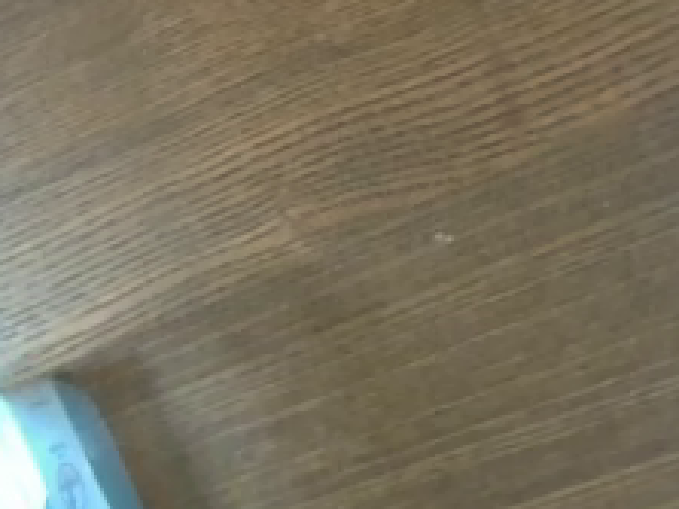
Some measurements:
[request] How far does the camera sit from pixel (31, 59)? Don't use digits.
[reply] thirty-one centimetres
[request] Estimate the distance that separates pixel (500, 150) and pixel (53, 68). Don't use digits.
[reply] fourteen centimetres
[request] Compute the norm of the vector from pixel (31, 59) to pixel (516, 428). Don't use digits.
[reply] eighteen centimetres
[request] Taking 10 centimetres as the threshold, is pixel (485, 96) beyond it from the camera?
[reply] yes
